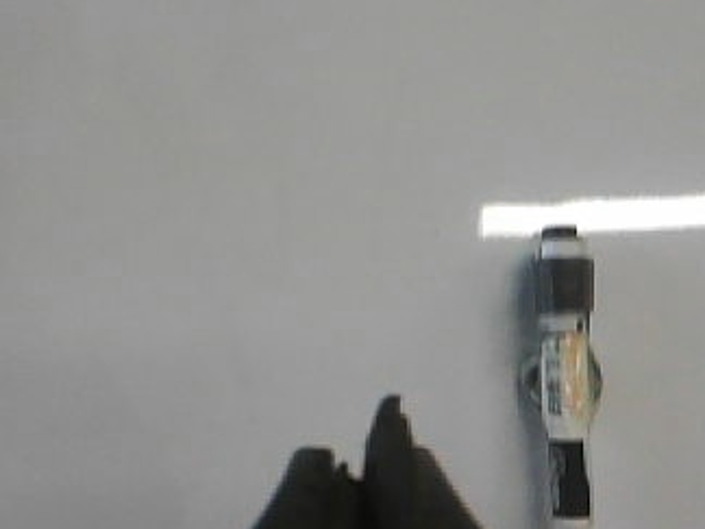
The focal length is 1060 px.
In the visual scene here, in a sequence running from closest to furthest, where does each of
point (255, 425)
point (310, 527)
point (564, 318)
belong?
point (310, 527) → point (564, 318) → point (255, 425)

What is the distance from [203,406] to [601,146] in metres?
0.185

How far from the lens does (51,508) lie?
419 mm

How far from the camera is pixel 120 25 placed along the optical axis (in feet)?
1.394

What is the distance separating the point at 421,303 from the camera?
0.414 metres

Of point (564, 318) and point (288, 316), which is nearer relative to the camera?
point (564, 318)

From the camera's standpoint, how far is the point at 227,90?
42.1 centimetres

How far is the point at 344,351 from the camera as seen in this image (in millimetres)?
415

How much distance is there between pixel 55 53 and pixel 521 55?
18.3cm

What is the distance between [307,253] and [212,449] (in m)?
0.085

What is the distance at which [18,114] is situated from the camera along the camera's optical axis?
426 millimetres

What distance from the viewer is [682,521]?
40.5 centimetres

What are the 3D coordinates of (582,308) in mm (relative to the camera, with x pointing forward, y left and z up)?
(383, -83, -16)

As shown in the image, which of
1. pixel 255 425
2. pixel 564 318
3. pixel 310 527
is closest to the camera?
pixel 310 527

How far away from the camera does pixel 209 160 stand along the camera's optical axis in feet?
1.380

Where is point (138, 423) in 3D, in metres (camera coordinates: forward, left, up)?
(0.418, 0.084, -0.062)

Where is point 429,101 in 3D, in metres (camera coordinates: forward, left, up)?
(0.417, -0.030, 0.064)

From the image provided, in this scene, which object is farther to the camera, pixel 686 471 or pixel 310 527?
pixel 686 471

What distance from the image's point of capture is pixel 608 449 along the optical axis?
1.338 ft

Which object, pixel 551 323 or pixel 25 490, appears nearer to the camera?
pixel 551 323

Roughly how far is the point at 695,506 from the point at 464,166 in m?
0.157

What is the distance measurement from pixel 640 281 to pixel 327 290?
0.397 feet

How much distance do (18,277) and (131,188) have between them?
0.186 ft
